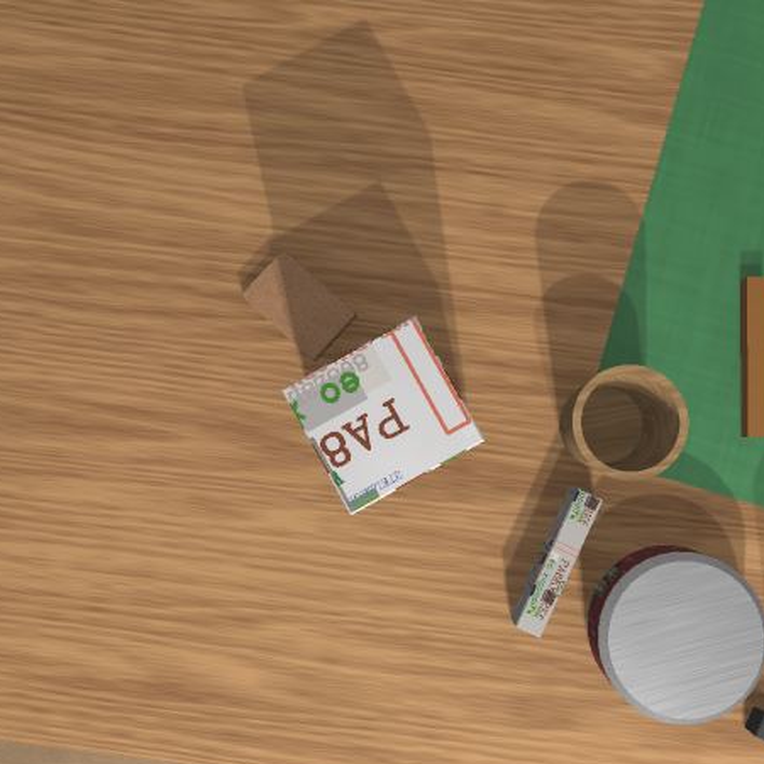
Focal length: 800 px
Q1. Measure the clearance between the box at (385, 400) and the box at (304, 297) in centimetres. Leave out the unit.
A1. 1.7

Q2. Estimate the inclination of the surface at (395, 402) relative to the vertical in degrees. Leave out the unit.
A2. 90

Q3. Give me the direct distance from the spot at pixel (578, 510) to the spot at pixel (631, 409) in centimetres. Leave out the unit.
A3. 6.4

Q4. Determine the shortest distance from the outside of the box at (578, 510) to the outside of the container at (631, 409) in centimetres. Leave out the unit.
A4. 1.2

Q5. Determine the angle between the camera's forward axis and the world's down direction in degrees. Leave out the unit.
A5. 5

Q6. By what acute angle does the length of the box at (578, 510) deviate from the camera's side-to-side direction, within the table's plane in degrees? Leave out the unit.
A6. 65

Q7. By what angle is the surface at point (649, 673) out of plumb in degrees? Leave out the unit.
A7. 90

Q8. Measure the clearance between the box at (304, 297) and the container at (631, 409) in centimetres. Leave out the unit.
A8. 12.1

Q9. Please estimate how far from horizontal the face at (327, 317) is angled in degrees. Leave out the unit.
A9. 0

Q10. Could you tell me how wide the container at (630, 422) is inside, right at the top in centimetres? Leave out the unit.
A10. 4.6

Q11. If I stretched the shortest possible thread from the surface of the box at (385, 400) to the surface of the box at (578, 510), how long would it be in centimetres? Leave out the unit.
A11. 5.8

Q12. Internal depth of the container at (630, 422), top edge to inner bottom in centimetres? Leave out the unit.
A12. 5.2

